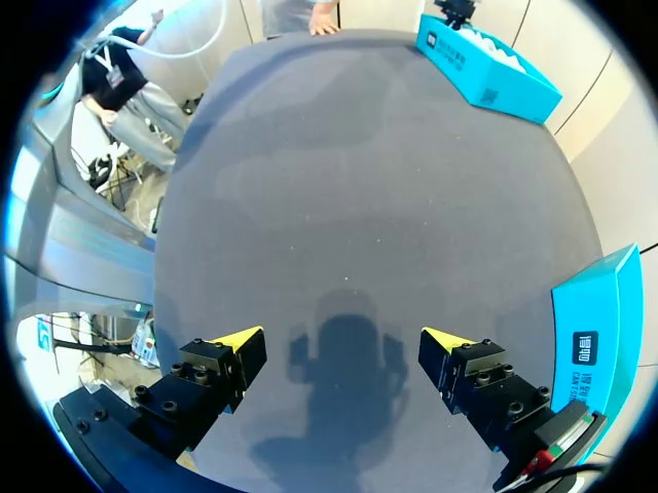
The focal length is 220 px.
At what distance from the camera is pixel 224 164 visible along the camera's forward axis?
0.983ft

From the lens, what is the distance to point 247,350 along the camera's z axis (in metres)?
0.087

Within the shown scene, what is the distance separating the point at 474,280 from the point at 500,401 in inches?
9.15

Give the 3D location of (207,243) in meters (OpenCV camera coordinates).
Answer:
(-0.193, -0.012, 0.263)

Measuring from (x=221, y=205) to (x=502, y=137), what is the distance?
53.9cm

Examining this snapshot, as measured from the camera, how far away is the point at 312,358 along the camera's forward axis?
0.731 feet

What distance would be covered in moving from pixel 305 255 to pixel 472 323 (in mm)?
225

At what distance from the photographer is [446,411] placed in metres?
0.197

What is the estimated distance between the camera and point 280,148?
30.2cm

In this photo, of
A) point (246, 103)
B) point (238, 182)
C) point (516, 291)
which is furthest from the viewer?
point (246, 103)

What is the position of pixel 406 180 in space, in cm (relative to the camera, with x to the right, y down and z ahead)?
(8.8, -10.1, 28.0)

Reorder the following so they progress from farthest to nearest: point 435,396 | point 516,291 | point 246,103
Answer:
point 246,103
point 516,291
point 435,396

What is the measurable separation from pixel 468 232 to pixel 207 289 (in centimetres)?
36.0

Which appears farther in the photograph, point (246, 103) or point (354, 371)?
point (246, 103)

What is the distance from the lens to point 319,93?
341 mm

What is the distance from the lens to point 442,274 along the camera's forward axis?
0.244 m

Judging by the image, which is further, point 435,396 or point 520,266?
point 520,266

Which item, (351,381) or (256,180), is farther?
(256,180)

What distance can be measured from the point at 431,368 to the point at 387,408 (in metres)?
0.170

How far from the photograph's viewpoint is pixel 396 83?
350mm

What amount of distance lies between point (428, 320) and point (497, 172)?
280 millimetres

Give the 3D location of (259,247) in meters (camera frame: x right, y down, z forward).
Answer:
(-0.106, -0.007, 0.259)

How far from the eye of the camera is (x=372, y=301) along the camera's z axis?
23.9 cm
